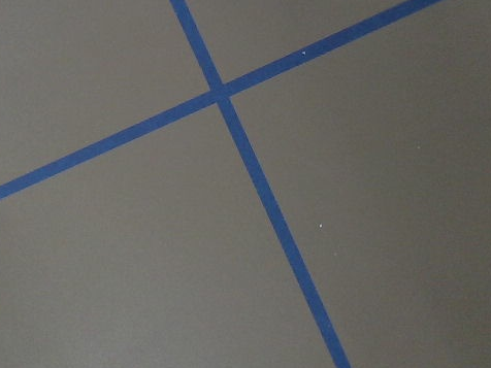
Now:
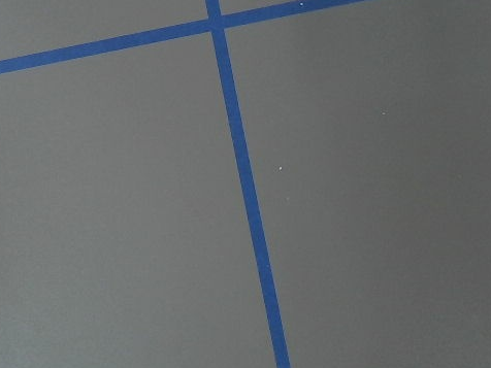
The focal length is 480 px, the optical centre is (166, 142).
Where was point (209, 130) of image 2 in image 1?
[237, 201]
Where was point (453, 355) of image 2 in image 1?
out of view
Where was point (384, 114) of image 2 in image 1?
[416, 147]
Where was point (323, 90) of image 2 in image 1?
[345, 136]
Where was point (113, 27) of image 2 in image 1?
[119, 120]
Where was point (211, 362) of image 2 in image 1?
out of view
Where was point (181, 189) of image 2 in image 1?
[222, 265]
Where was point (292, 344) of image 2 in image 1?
out of view
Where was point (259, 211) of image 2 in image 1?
[306, 272]
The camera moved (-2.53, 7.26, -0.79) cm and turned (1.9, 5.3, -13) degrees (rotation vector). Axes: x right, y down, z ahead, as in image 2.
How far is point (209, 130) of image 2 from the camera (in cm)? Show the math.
Match in image 1: (237, 201)
Lens distortion: small
Without the rotation = (237, 201) rotated by (-1.9, -5.3, 13) degrees = (176, 226)
Disparity in y = 226 - 130 = 96 px
Pixels from centre = 226 - 142 = 84 px
Depth = (focal length · move down - pixels from centre · move ahead) / disparity = (480 · 7.26 - 84 · (-0.79)) / 96 = (3484.8 - (-66.36)) / 96 = 3551.16 / 96 = 37.0 cm
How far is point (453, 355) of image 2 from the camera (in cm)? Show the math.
Match in image 1: out of view, so can't triangulate
Depth by eye ≈ 36.4 cm
